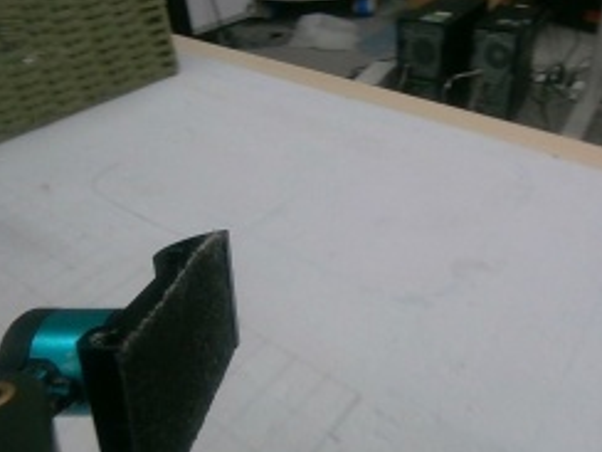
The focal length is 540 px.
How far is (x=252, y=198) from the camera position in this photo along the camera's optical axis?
38.4cm

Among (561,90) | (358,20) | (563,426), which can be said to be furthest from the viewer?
(358,20)

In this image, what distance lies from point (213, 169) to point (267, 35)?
2.510 metres

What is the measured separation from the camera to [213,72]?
57.9 centimetres

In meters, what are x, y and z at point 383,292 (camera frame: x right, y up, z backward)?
(0.047, -0.037, -0.297)

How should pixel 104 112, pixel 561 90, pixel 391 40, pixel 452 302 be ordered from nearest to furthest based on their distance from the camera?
pixel 452 302 < pixel 104 112 < pixel 561 90 < pixel 391 40

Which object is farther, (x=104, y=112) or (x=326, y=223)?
(x=104, y=112)

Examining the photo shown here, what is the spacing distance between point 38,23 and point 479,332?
42.9cm

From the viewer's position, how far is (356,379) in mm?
252

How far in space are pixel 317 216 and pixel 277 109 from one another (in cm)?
17.0

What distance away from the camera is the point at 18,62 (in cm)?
47.2

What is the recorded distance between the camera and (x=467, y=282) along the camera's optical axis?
296 millimetres

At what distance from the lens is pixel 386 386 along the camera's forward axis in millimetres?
247

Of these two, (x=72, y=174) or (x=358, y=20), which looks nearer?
(x=72, y=174)

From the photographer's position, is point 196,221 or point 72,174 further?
point 72,174

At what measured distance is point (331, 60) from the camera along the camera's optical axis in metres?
2.455

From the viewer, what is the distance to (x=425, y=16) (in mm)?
1678

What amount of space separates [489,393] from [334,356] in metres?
0.077

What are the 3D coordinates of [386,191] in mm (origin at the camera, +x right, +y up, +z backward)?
(61, 24, -377)

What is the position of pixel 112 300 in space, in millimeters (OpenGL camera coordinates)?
(-103, -42, -314)

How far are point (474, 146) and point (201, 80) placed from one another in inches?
11.49

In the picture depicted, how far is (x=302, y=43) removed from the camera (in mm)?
2630

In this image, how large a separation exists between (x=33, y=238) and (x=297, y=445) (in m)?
0.235
